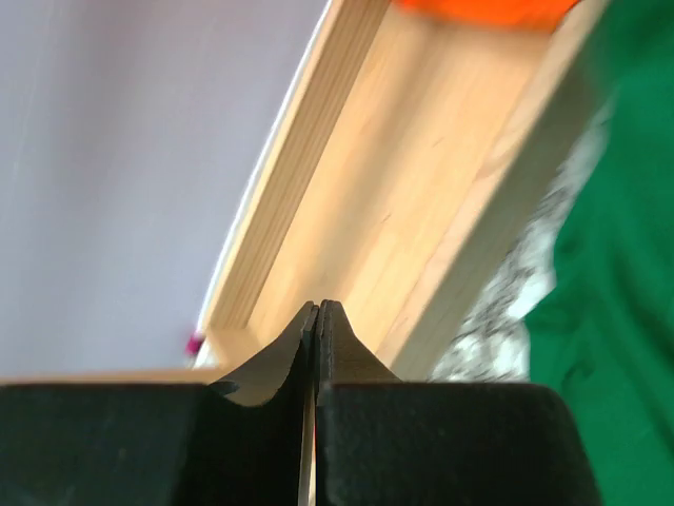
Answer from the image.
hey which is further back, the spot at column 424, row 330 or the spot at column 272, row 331 The spot at column 272, row 331 is the more distant one.
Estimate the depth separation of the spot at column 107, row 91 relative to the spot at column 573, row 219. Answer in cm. The spot at column 107, row 91 is farther by 16.8 cm.
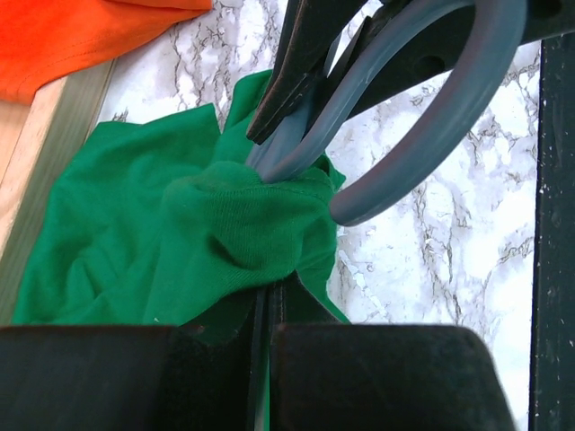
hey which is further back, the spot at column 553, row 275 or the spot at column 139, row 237 The spot at column 553, row 275 is the more distant one.
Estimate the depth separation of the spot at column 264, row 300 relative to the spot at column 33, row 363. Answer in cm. The spot at column 264, row 300 is farther by 6.5 cm.
